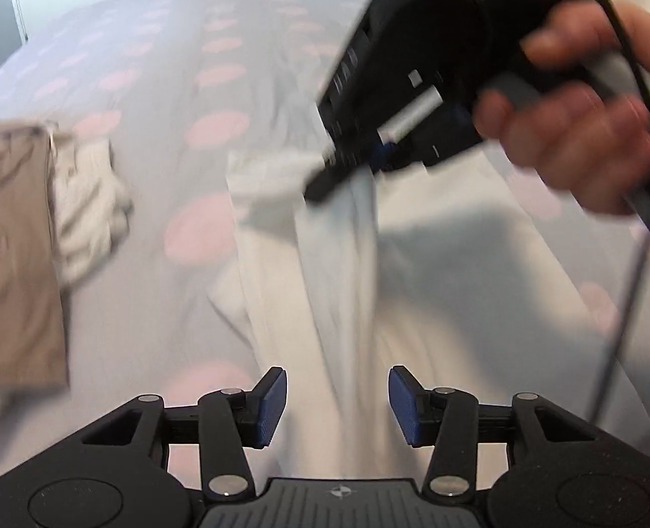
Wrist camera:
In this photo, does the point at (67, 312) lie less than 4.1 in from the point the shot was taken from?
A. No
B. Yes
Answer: A
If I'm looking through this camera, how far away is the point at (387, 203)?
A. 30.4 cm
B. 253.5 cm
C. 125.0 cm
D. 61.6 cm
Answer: A
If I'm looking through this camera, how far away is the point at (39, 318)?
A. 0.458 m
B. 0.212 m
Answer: B
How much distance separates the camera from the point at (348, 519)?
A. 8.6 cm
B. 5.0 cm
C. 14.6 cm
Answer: B
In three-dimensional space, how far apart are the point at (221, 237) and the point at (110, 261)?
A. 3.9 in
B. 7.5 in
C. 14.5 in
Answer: A
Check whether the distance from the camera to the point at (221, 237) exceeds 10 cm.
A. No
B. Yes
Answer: B
